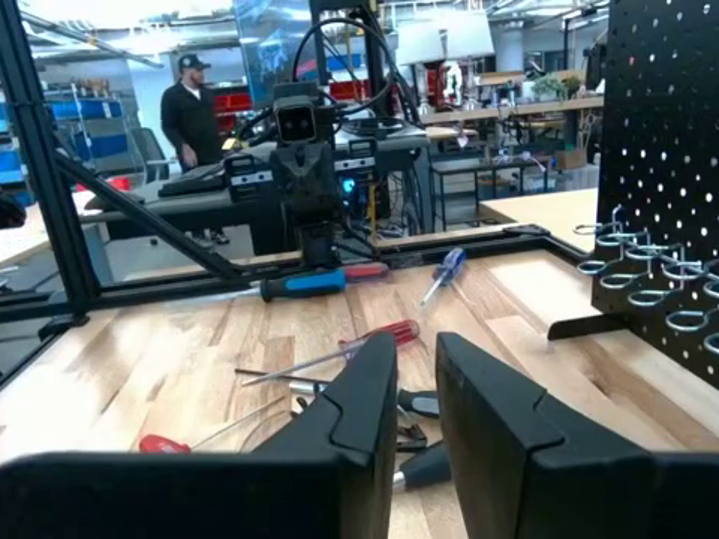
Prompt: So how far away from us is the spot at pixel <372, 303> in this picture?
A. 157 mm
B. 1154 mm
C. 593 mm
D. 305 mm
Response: C. 593 mm

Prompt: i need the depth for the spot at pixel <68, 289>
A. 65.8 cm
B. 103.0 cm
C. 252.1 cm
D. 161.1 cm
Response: A. 65.8 cm

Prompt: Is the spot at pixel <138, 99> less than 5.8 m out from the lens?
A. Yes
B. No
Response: A. Yes

